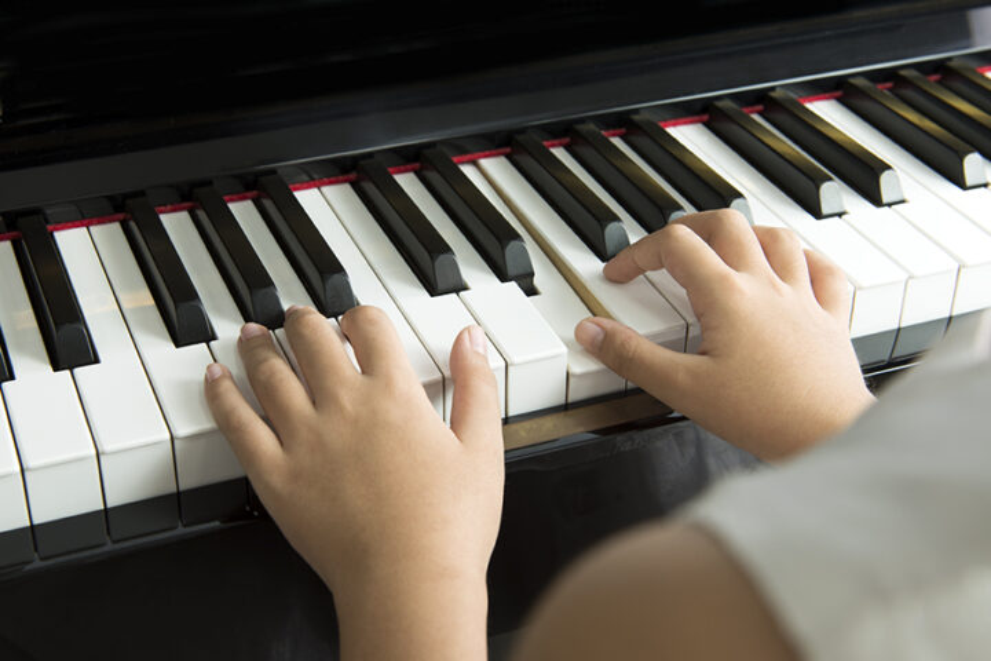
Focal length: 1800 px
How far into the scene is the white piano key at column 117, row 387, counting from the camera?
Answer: around 80.6 cm
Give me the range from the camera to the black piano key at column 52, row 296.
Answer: around 85.4 cm
